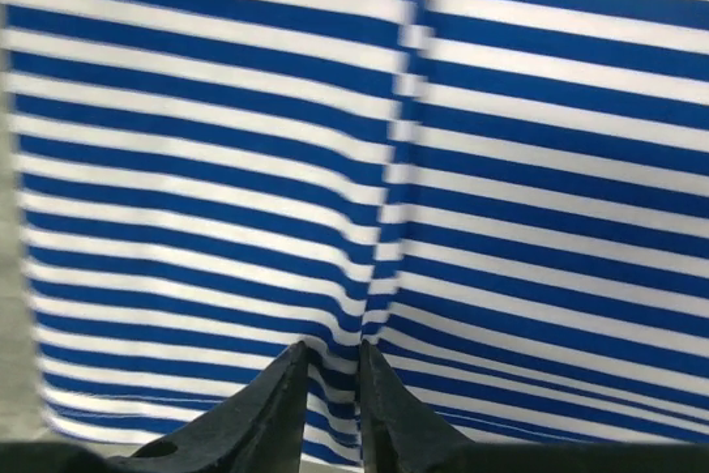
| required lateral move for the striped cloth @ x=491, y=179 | right |
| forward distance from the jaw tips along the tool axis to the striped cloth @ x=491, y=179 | 0.9 in |
